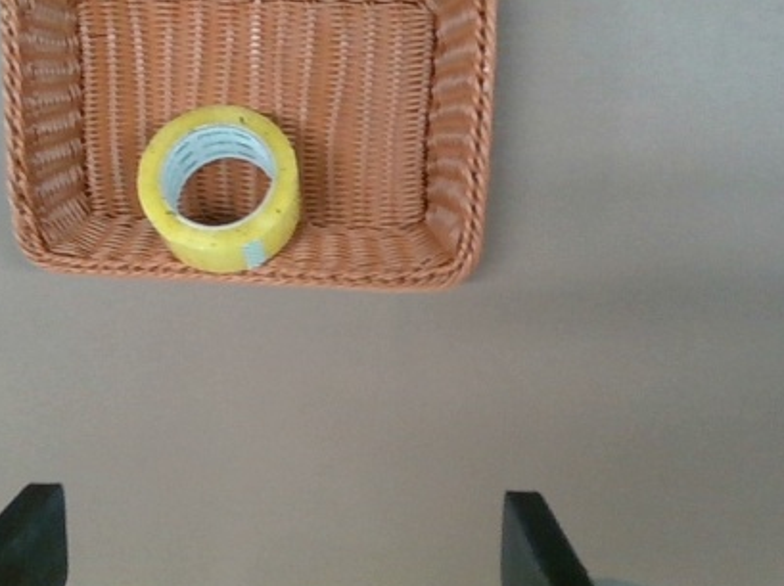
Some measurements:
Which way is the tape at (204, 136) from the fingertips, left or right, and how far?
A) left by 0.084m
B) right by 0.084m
A
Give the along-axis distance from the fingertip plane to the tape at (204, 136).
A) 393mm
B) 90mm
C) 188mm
A
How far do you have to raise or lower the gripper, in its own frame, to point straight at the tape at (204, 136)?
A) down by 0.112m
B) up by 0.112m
B
